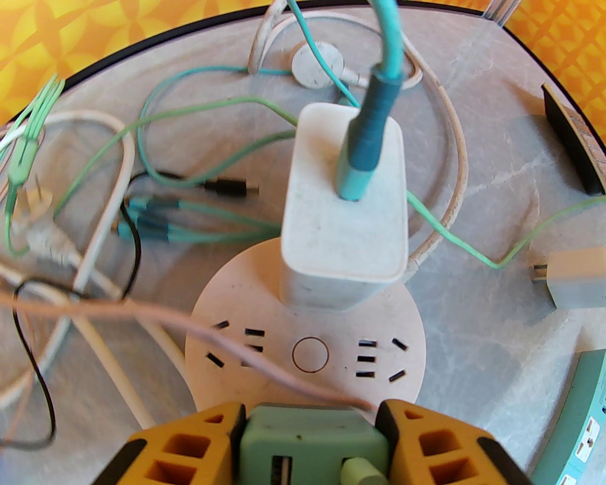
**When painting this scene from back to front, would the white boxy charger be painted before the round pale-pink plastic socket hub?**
no

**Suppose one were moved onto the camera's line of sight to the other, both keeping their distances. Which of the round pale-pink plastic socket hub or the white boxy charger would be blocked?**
the round pale-pink plastic socket hub

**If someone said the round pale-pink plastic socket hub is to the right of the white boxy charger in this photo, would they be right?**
no

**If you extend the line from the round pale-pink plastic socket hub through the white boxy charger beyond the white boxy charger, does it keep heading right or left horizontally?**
right

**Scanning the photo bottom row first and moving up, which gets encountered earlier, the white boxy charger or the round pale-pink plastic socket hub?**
the round pale-pink plastic socket hub

